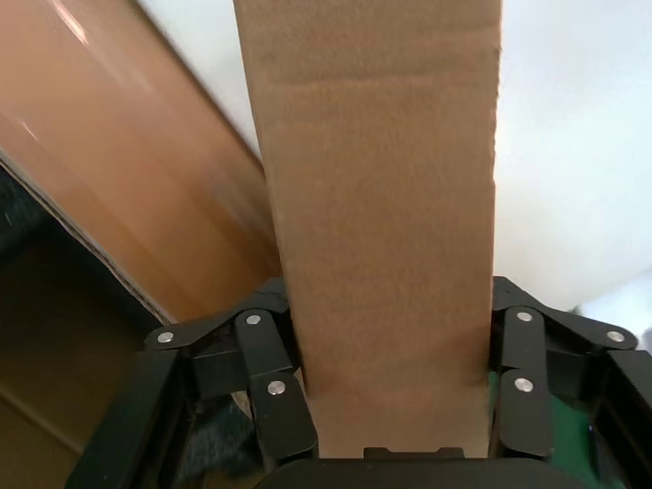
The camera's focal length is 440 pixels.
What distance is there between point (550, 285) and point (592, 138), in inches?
5.9 in
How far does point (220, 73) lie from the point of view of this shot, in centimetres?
31.5 cm
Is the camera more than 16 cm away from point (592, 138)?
yes
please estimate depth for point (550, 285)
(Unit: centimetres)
42.4 cm
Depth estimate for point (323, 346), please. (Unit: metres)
0.121 m
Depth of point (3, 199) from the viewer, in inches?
10.8 in
